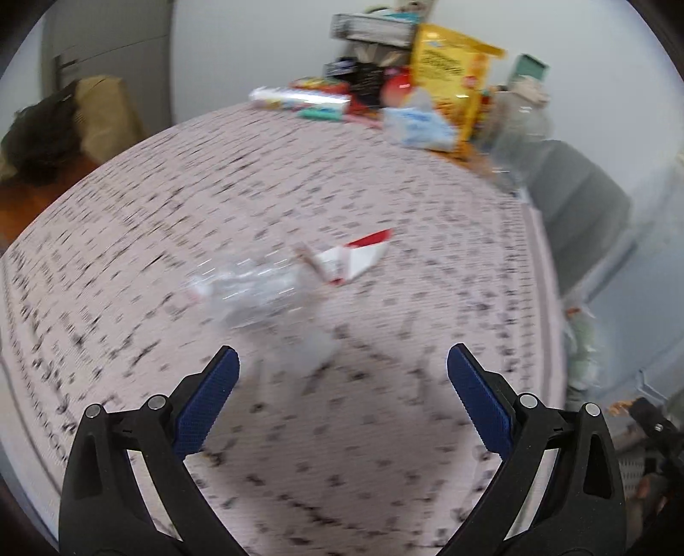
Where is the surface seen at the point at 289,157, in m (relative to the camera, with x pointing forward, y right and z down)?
(0.323, -0.070, -0.157)

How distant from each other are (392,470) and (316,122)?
50.4 centimetres

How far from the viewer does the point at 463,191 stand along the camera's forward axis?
35.6 centimetres

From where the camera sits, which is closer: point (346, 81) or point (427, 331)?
point (427, 331)

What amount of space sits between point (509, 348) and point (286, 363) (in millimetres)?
182

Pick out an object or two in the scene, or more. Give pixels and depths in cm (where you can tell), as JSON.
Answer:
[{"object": "patterned tablecloth", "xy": [428, 205], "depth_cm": 30.2}, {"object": "crumpled clear wrapper", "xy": [252, 291]}, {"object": "red-and-white paper scrap", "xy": [359, 259], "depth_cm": 21.8}]

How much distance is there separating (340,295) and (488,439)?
0.471 feet

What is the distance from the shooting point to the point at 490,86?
0.524 meters

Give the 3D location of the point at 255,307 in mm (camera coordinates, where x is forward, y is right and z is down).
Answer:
(174, -60, 23)

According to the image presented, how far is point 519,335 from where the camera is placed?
198 mm

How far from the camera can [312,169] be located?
30.8cm

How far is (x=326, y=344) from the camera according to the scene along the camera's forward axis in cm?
16.6

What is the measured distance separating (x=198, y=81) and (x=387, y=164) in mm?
1450

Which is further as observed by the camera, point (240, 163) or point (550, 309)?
point (240, 163)

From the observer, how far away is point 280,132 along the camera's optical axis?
1.227 ft

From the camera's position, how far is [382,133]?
444 mm

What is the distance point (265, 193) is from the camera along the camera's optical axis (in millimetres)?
261

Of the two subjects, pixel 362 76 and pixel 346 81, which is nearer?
pixel 362 76
